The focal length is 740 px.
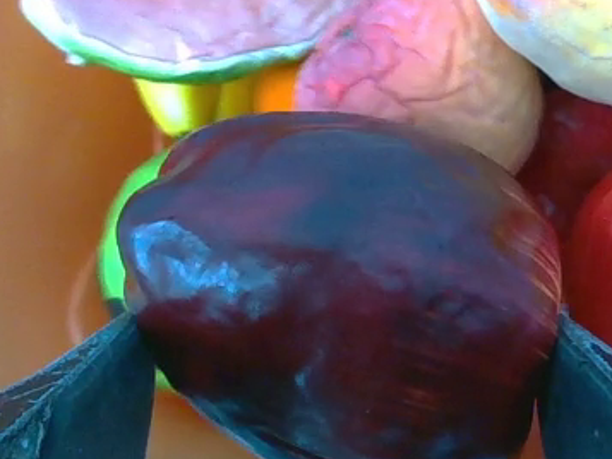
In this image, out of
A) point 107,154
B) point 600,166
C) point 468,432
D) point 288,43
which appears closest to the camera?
point 468,432

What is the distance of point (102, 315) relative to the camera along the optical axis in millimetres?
235

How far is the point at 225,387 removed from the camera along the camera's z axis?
0.123 meters

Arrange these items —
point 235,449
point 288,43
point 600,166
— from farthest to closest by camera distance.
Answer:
point 288,43
point 600,166
point 235,449

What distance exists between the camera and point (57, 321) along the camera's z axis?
0.223 m

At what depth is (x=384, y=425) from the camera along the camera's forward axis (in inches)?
4.65

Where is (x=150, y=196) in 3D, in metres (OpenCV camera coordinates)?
(-0.026, -0.006, 0.127)

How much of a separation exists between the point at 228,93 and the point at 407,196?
0.133 m

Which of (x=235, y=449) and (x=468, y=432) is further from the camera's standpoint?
(x=235, y=449)

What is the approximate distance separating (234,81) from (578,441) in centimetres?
15.1

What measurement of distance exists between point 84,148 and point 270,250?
15.5 centimetres

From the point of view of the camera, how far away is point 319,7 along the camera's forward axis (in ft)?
0.743

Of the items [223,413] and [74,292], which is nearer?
[223,413]

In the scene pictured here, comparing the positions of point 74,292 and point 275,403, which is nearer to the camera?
point 275,403

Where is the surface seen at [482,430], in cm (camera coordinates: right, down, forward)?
(2.9, 3.3, 12.0)

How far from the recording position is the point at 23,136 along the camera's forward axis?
0.756 ft

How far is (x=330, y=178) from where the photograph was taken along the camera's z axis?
0.120 m

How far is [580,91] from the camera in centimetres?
16.5

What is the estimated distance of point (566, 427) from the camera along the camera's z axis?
0.398 feet

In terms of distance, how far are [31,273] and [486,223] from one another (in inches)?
5.93

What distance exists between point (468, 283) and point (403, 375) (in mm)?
18

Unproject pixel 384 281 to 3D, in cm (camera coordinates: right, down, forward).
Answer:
(1.2, 0.8, 11.3)

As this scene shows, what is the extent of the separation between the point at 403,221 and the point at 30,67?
0.162 meters
